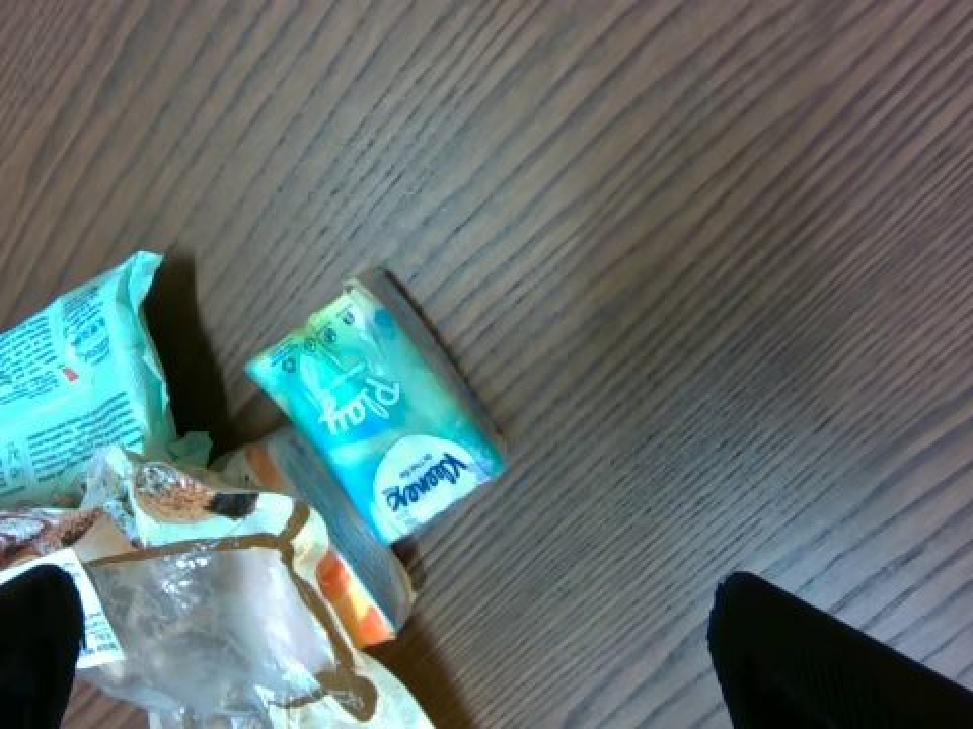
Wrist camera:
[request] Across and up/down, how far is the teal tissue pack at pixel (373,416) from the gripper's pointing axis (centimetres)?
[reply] left: 0.8 centimetres and down: 2.6 centimetres
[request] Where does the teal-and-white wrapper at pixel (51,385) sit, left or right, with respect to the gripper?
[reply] left
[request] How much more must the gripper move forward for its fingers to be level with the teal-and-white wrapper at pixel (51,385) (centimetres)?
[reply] roughly 12.8 centimetres
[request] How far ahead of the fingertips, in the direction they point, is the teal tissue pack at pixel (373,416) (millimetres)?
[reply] roughly 102 millimetres
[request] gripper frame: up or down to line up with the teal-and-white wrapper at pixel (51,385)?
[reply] down
